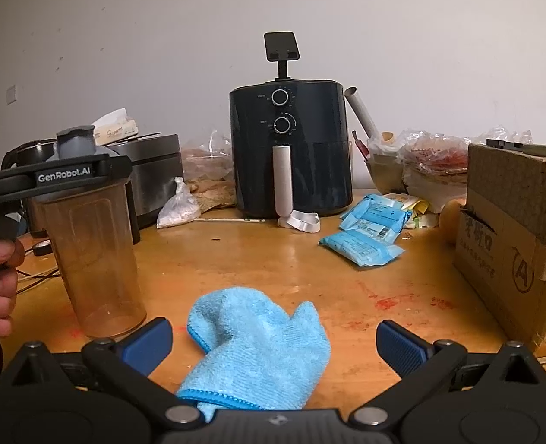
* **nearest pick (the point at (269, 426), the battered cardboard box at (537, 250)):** the point at (269, 426)
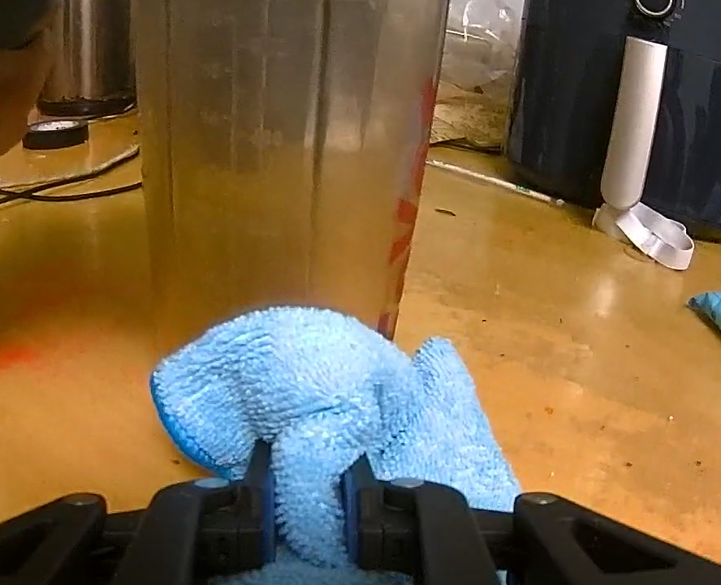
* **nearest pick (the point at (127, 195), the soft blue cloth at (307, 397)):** the soft blue cloth at (307, 397)
